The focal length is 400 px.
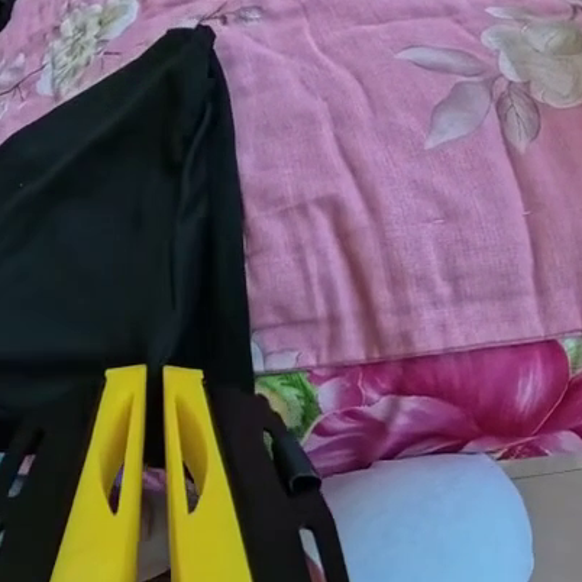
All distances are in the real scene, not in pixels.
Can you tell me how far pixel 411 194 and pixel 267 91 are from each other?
4.99 inches

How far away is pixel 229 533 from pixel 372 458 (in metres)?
0.188

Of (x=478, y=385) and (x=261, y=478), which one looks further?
(x=478, y=385)

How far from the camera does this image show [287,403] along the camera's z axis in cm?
23.2

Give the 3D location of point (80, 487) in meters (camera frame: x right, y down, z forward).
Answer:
(-0.039, 0.038, 0.064)

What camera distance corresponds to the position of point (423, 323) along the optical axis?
20.7 cm

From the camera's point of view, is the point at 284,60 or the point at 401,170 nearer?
the point at 401,170

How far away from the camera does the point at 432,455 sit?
0.224m

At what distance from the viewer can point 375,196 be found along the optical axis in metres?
0.226

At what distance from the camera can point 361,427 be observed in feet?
0.748

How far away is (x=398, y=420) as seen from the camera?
0.723 feet

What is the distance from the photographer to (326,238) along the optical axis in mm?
229

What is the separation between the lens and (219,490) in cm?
7.2

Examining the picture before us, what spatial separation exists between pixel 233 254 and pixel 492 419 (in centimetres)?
16.7

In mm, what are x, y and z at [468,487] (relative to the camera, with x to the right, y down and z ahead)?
(98, 93, 192)

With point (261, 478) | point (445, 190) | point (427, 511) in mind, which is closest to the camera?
point (261, 478)

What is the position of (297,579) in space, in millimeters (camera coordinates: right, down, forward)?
(4, 48, 59)

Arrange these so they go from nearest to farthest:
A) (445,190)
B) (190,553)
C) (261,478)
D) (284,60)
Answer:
(190,553) → (261,478) → (445,190) → (284,60)

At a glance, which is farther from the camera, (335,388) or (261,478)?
(335,388)

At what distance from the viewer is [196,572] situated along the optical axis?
0.055 meters

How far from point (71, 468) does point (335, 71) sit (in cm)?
28.0

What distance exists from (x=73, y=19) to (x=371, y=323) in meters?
0.558

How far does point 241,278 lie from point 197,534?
16.7 cm
